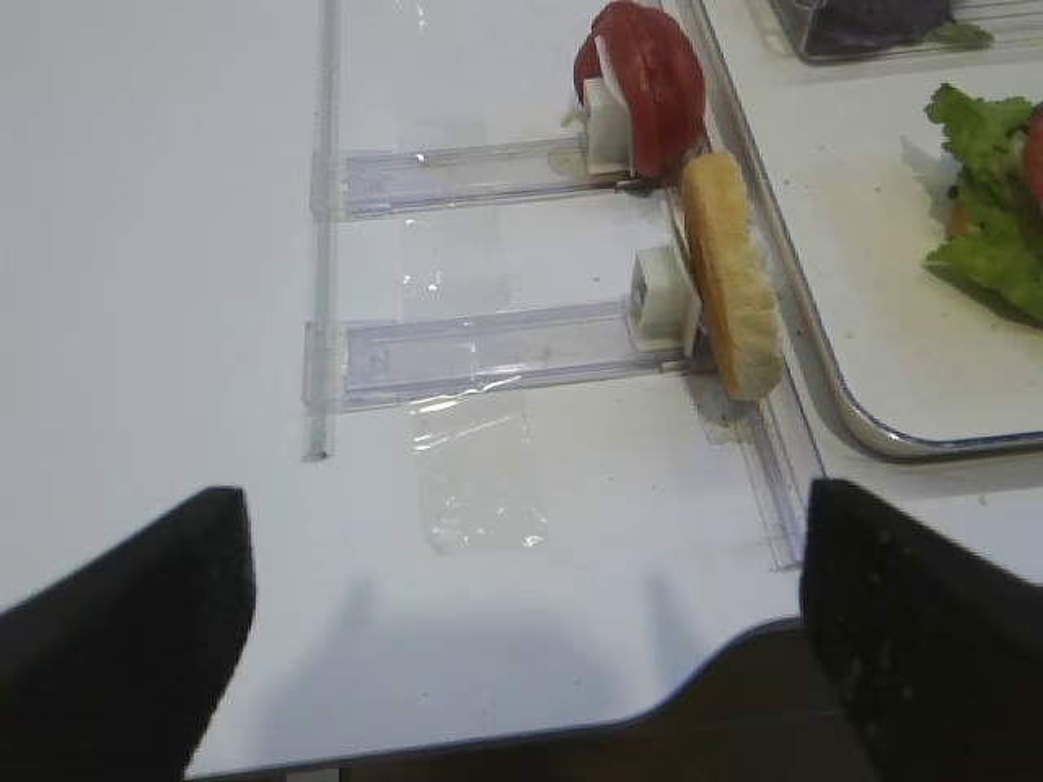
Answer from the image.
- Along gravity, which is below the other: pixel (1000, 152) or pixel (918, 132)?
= pixel (918, 132)
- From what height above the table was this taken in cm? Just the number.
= 27.5
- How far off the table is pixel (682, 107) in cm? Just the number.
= 4.7
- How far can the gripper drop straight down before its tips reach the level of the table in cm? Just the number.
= 15.8
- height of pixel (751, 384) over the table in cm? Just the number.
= 5.0
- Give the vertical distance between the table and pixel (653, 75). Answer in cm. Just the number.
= 5.7
